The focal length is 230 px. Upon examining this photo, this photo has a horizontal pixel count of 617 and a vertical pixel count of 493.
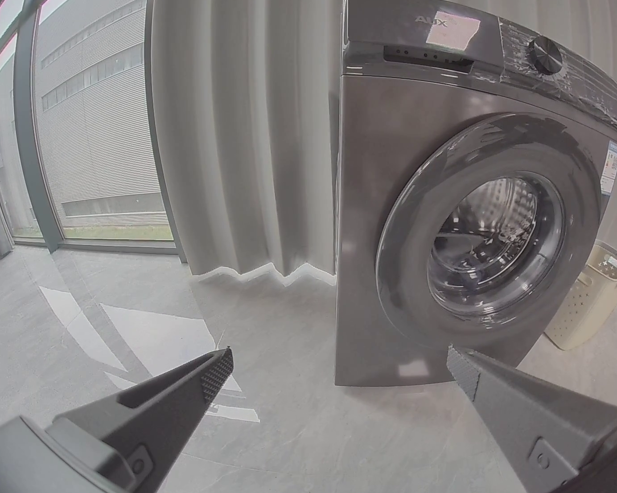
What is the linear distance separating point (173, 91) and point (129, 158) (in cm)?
59.3

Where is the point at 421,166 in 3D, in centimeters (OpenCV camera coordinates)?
(15.0, -10.7, 27.5)

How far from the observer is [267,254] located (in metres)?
1.07

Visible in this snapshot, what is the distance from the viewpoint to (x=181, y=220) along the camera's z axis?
92.4 cm

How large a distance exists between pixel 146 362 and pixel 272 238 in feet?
2.20

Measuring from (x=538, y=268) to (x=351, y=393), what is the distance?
0.56 meters

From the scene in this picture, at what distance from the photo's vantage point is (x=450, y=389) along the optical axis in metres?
0.53

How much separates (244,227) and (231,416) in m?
0.69

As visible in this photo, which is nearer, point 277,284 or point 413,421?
point 413,421

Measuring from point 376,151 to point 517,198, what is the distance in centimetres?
32.5

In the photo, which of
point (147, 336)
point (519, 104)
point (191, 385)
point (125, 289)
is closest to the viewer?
point (191, 385)

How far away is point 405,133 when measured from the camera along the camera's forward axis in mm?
259

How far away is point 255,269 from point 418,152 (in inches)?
37.37

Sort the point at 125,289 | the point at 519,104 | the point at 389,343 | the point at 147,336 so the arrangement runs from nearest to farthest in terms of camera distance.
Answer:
the point at 519,104 → the point at 389,343 → the point at 147,336 → the point at 125,289

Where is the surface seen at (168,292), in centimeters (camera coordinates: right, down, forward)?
(-64.1, 21.4, 97.6)

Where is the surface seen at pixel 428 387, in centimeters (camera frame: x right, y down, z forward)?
(33.2, 41.4, 55.1)

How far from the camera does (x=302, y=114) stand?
2.426ft

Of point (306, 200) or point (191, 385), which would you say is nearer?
point (191, 385)

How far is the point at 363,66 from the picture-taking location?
22.5cm

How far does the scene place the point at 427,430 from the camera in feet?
1.46

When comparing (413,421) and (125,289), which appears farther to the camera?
(125,289)

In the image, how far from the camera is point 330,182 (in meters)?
0.80

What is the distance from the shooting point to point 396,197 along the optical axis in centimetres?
30.6
